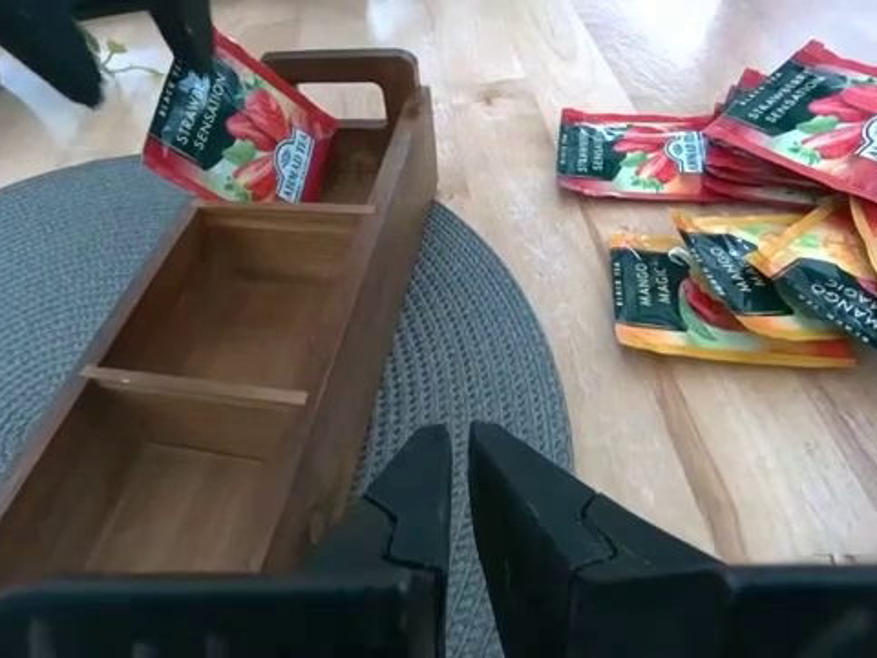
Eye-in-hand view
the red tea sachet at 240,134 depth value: 229 mm
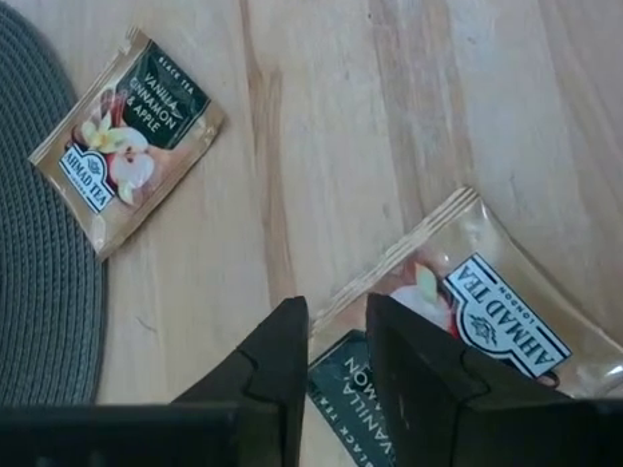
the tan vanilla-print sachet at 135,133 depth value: 171 mm
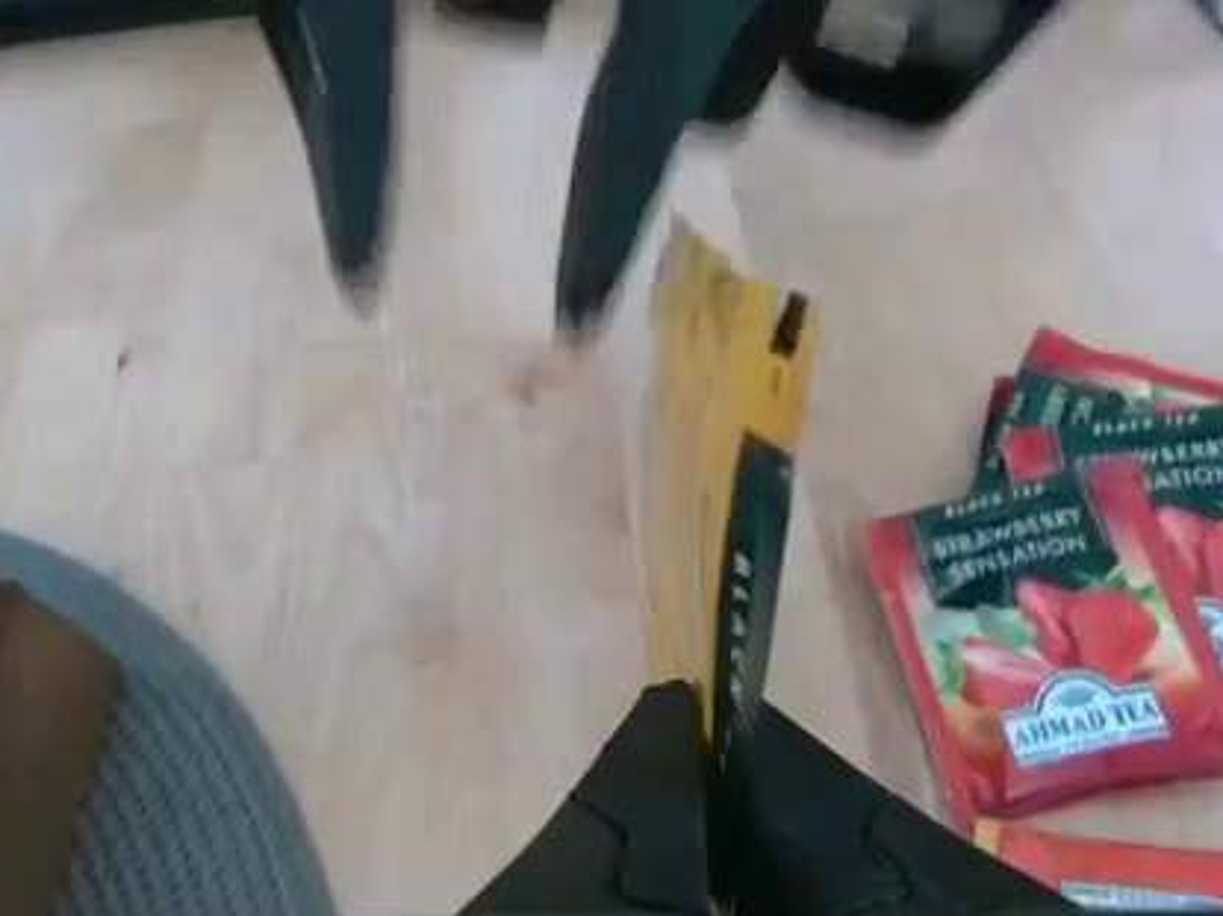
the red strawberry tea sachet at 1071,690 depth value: 207 mm
